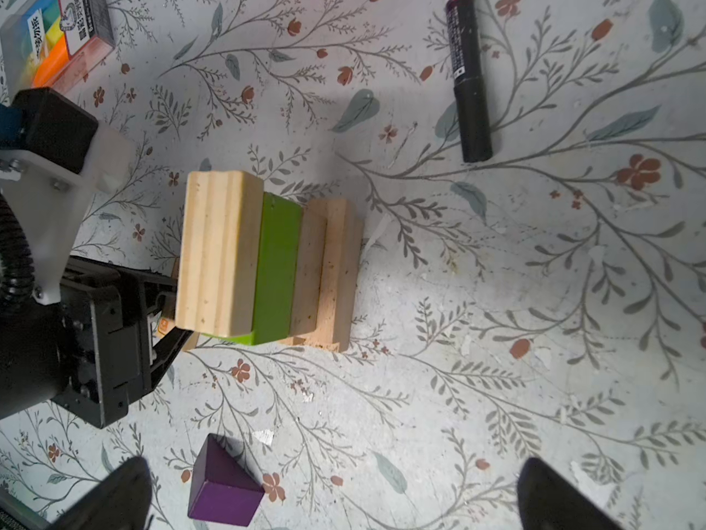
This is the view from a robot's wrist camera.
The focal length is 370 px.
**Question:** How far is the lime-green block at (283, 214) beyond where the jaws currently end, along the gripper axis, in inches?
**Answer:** 3.6 in

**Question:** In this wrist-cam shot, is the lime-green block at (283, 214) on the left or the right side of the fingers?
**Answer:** left

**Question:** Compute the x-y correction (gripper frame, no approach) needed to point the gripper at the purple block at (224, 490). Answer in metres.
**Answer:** 0.069 m left, 0.138 m down

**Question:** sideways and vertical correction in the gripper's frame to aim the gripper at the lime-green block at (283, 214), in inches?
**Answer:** 0.8 in left, 1.4 in up

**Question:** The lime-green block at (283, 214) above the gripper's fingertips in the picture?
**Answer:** yes

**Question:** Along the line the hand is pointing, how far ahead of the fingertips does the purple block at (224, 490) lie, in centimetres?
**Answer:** 8.9 cm

